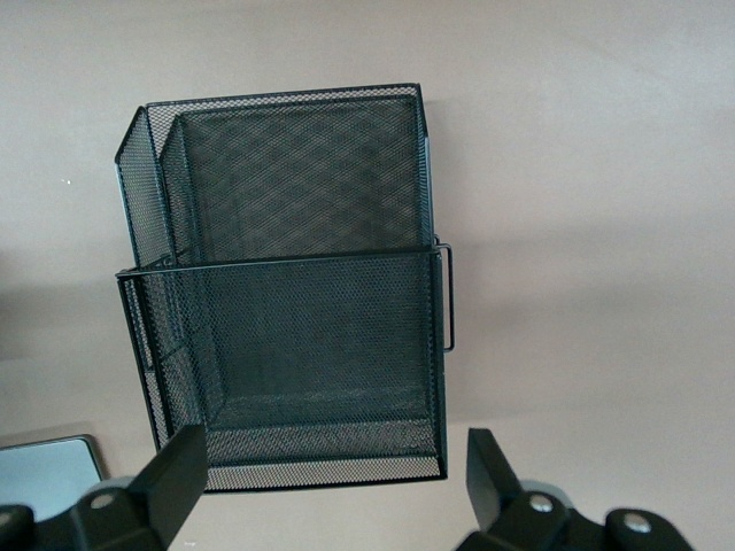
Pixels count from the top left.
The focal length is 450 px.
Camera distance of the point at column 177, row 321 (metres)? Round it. The depth is 0.42 m.
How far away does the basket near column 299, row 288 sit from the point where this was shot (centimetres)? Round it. That's 49 cm.
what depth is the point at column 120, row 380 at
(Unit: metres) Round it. It's 0.52 m away.
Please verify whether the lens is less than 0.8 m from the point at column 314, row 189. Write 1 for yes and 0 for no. 1
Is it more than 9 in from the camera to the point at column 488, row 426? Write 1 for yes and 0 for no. 1
